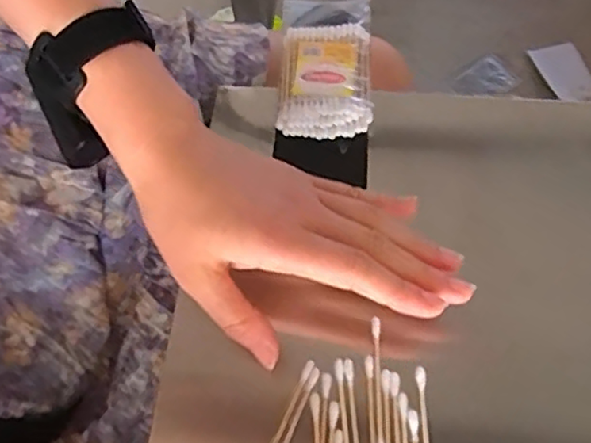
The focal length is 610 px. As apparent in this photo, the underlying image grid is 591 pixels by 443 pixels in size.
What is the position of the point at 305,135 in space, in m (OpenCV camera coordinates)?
(0.006, -0.056, 0.390)

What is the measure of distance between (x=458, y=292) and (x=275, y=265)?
89 mm

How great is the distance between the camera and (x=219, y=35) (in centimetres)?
42.8

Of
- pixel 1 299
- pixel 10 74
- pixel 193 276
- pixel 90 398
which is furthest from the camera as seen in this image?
pixel 90 398

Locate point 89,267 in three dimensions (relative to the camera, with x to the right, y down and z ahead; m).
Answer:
(-0.143, 0.030, 0.431)

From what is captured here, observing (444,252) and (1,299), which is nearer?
(444,252)

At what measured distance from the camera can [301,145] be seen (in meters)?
0.39

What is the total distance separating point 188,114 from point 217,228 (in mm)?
68

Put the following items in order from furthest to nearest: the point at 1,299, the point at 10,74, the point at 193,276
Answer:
1. the point at 1,299
2. the point at 10,74
3. the point at 193,276

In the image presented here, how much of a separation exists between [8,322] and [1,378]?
0.118 ft

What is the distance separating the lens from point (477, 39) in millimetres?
1045

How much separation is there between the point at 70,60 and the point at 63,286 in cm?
18.6

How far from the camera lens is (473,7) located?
1.04 m

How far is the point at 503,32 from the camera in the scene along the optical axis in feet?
3.37

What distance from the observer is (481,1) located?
40.65 inches

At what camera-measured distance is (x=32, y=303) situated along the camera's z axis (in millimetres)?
435

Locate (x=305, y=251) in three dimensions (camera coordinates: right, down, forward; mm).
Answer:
(5, 13, 285)

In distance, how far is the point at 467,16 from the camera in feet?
3.43

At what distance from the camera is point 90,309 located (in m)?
0.45

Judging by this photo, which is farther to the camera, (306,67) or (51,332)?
(51,332)

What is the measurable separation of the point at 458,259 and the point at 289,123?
141 mm

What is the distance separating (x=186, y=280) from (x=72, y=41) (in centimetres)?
13.3

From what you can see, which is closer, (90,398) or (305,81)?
(305,81)
